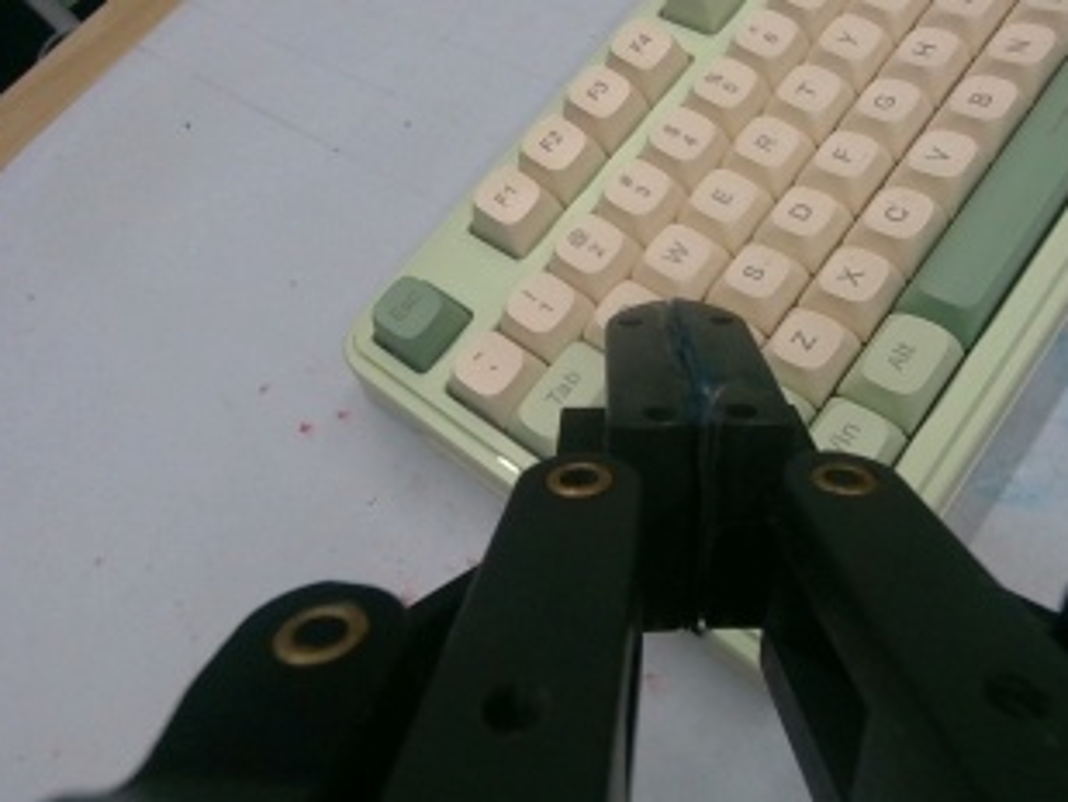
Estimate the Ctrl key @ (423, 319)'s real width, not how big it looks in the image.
1.9 cm, roughly.
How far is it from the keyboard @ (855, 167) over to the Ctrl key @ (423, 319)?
Approximately 10.7 cm.
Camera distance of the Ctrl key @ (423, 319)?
I'd say 17.8 cm.
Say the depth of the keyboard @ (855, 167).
Close to 17.5 cm.
